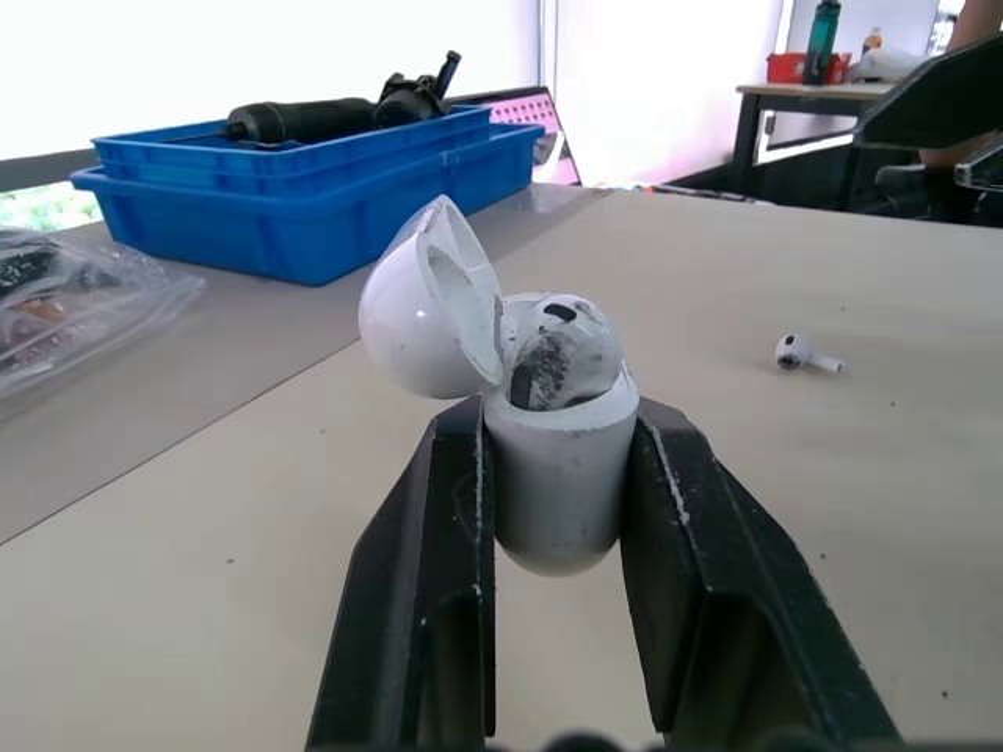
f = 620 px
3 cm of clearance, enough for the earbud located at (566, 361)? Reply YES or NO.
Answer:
YES
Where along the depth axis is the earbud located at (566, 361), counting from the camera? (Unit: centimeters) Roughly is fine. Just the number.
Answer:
7
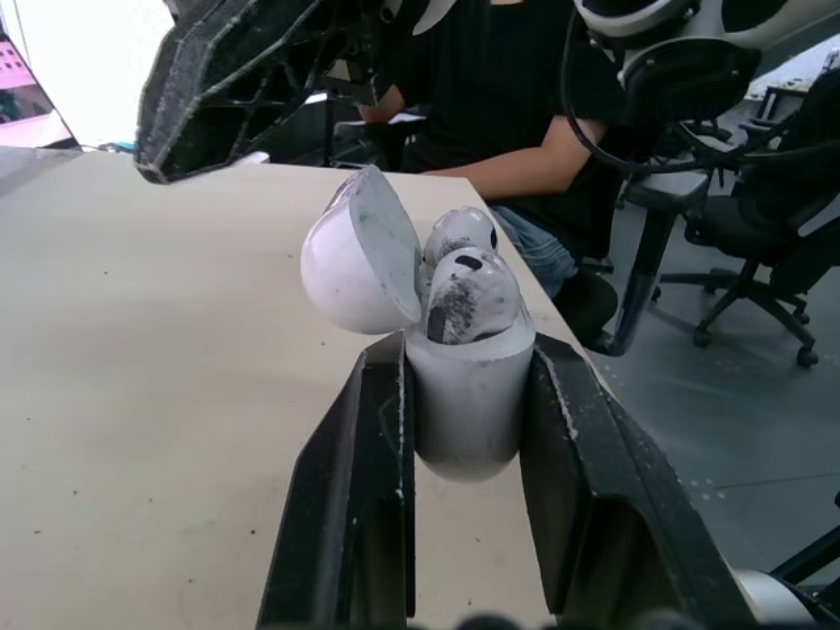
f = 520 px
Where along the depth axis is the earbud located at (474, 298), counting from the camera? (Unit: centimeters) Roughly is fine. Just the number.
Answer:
7
